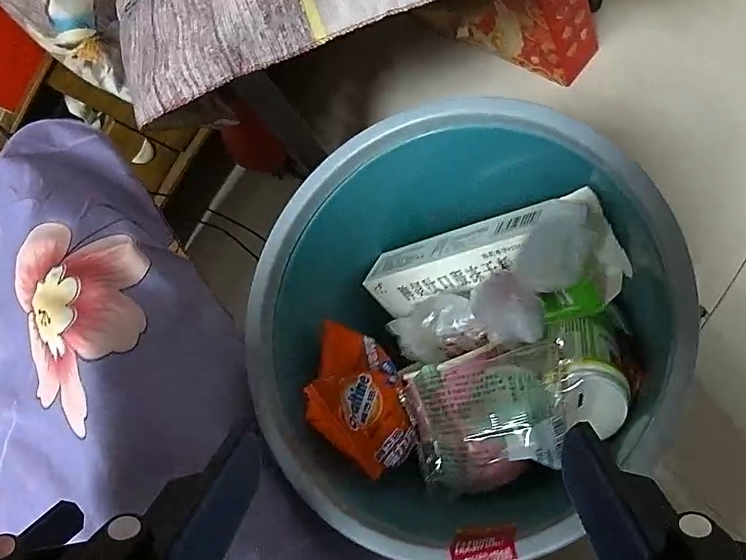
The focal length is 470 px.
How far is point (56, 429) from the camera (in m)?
0.253
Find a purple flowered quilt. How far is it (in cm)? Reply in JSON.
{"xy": [67, 307], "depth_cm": 23.8}
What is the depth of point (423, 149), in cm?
25.8
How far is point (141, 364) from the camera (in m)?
0.230
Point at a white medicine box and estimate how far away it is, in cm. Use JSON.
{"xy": [457, 269], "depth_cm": 27.6}
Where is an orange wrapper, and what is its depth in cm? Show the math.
Location: (363, 407)
Opposite edges: (318, 361), (413, 450)
Apparent size = √((413 - 318)² + (450 - 361)²) = 130 px
Physical size ≈ 7.7 cm
Depth = focal length × physical size / apparent size = 470 × 7.7 / 130 = 27.8 cm
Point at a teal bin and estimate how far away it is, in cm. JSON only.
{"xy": [672, 246], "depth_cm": 17.8}
